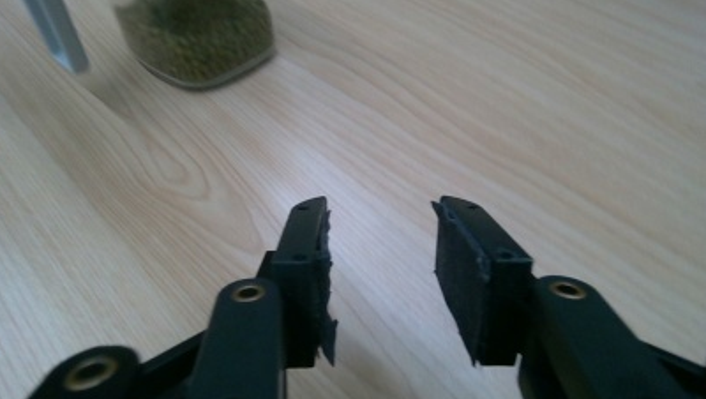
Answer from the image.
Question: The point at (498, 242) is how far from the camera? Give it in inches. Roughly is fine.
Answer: Somewhere near 3in.

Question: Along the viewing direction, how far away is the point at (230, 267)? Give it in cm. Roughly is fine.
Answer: That's 15cm.

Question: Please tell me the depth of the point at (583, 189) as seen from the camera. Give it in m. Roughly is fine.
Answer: Roughly 0.20m from the viewpoint.

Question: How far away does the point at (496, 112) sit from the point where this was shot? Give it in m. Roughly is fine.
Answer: It's roughly 0.23m from the lens.

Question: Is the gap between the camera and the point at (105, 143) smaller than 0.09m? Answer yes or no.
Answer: No.

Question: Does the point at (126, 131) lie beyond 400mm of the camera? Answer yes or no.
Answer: No.

